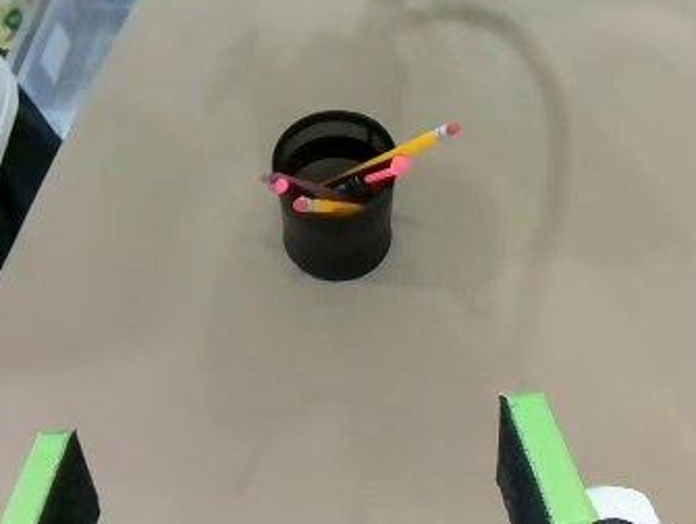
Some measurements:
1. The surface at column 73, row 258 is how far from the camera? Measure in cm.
It's about 56.7 cm away.
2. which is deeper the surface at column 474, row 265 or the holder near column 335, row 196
The surface at column 474, row 265, it's more distant.
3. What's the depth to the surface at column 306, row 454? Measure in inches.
Around 19.8 in.
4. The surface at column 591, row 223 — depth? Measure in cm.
Its depth is about 58.1 cm.
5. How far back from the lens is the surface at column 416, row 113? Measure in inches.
Roughly 24.7 in.
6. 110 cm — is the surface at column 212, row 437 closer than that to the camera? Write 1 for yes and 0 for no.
1
